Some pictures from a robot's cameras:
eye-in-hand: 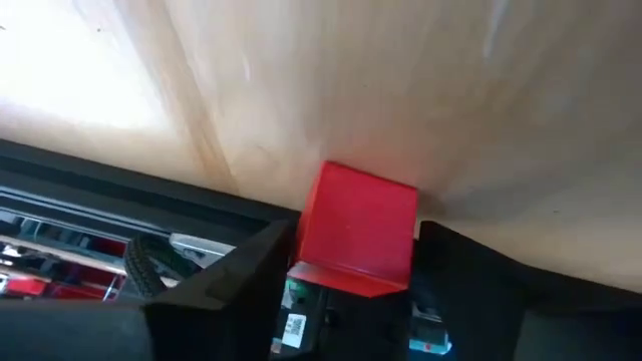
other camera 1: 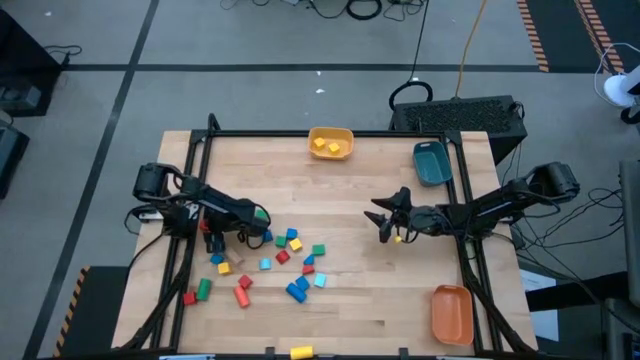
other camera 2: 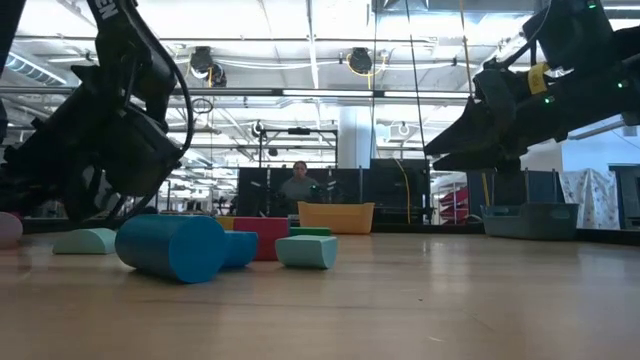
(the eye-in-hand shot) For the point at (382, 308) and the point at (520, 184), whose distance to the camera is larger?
The point at (382, 308)

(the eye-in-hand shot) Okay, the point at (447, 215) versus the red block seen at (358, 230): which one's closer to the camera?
The red block seen at (358, 230)

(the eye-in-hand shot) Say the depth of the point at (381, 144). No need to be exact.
About 82 millimetres

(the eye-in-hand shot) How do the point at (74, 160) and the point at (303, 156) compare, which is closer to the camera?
The point at (303, 156)

